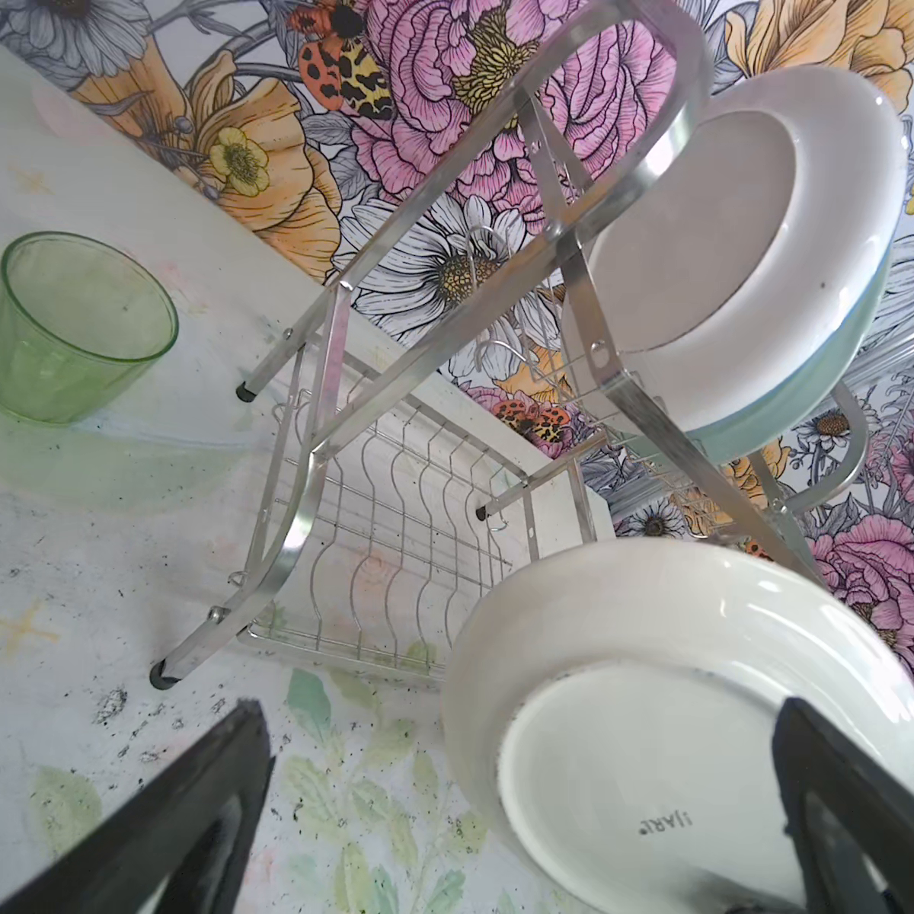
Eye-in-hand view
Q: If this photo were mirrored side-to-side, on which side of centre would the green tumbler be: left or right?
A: right
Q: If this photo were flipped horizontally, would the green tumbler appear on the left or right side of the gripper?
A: right
